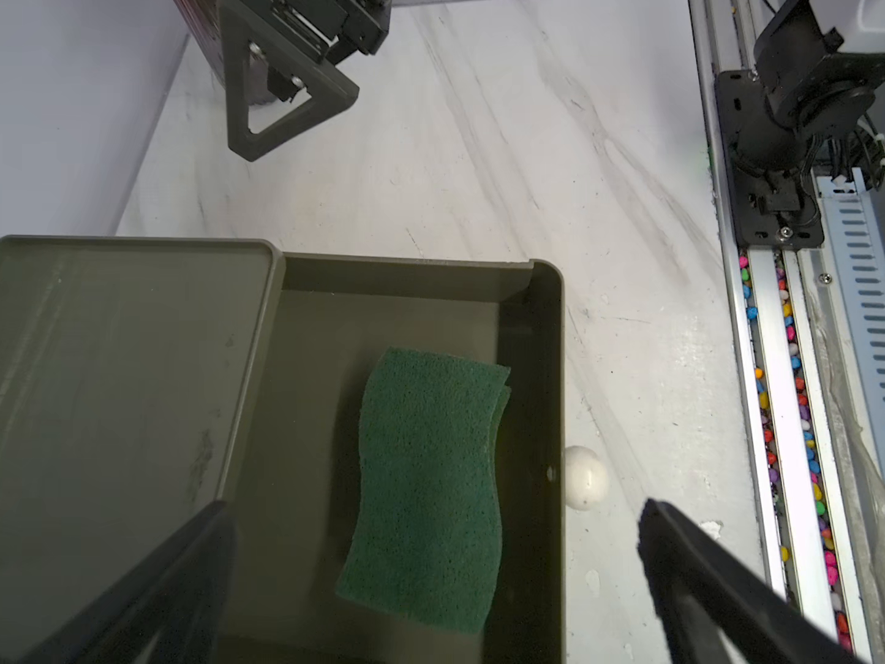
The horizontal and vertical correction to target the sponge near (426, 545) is 0.8 cm to the left and 9.2 cm down.
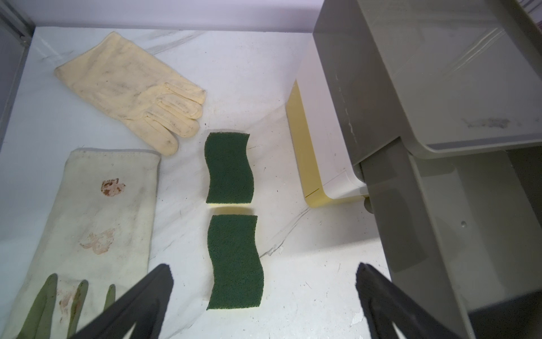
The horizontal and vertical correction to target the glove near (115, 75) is 27.3 cm to the left and 7.0 cm up.
